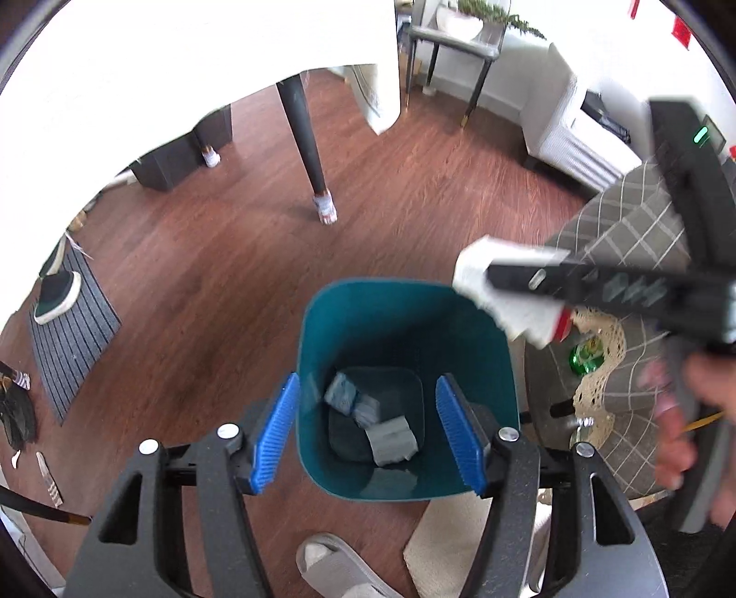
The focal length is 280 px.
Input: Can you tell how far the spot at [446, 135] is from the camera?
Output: 102.1 cm
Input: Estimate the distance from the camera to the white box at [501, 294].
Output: 14.1 cm
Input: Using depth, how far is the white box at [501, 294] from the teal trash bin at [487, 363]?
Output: 20.5 cm
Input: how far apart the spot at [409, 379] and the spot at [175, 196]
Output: 89.3 cm
